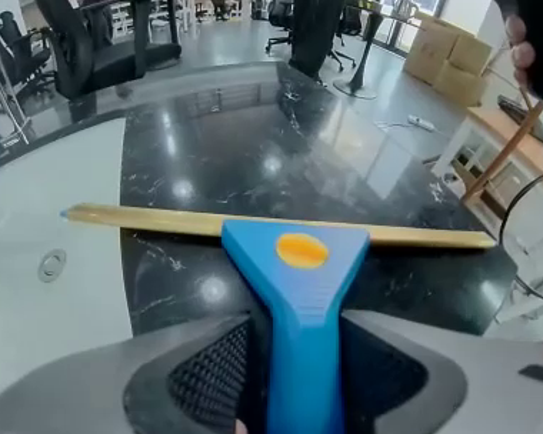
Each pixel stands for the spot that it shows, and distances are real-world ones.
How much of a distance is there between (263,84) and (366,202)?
0.249m

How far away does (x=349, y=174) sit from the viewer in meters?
0.186

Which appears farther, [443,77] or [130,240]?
[443,77]

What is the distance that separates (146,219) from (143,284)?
4.4 cm

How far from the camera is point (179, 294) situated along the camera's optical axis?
0.119m

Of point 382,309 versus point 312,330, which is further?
point 382,309

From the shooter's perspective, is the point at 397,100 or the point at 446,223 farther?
the point at 397,100

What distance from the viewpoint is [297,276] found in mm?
104

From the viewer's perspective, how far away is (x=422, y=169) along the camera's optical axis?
0.199m

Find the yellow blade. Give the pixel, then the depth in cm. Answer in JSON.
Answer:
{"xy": [167, 221], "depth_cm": 13.7}

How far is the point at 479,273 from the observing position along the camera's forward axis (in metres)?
0.129

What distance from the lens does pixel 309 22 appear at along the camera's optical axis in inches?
37.70

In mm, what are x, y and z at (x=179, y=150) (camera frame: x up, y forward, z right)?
(64, 200, -91)

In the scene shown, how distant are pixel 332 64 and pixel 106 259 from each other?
2965 mm

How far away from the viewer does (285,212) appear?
0.159 metres

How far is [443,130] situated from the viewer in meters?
1.488

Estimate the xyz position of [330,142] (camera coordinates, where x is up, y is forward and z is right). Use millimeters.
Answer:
(80, 215, 62)

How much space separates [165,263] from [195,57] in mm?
2901
